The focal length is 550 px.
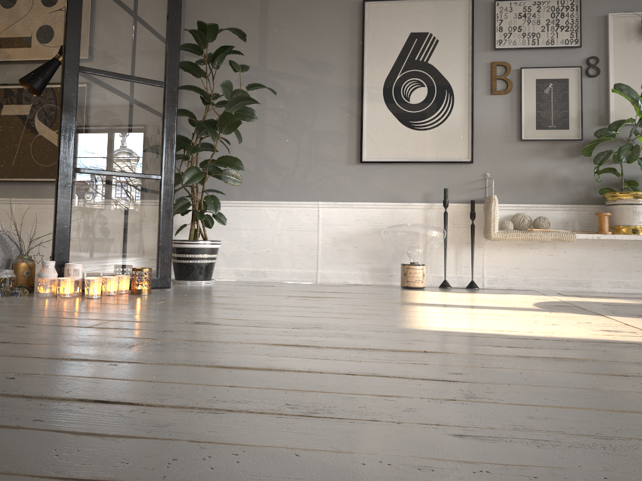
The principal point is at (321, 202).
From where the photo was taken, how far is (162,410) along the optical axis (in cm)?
100

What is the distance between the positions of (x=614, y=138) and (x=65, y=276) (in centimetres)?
345

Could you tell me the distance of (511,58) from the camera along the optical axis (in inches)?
158

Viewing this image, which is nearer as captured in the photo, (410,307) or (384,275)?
(410,307)

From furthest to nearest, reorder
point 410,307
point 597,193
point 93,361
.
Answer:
point 597,193
point 410,307
point 93,361

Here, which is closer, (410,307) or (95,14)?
(410,307)

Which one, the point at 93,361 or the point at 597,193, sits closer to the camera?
the point at 93,361

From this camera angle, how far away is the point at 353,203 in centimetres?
406

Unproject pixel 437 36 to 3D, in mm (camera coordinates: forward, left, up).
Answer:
(4067, -853, 1223)

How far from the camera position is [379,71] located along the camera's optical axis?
4.11 metres

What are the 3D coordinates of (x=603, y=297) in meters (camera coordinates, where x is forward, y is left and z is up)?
(3.39, -1.73, -0.58)

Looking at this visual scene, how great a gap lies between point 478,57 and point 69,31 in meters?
2.71

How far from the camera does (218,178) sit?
13.2 ft

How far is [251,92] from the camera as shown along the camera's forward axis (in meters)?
4.27

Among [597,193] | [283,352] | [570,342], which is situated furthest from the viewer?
[597,193]

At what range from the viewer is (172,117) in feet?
10.8

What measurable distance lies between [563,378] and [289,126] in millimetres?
3173

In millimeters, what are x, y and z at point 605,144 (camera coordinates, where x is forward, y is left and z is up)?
(3868, -1987, 407)

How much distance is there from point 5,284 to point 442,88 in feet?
9.96

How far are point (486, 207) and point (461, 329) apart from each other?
199 centimetres

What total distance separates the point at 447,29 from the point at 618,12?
3.88 ft

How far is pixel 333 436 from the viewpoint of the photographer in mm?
885

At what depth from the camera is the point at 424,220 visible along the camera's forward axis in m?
4.01
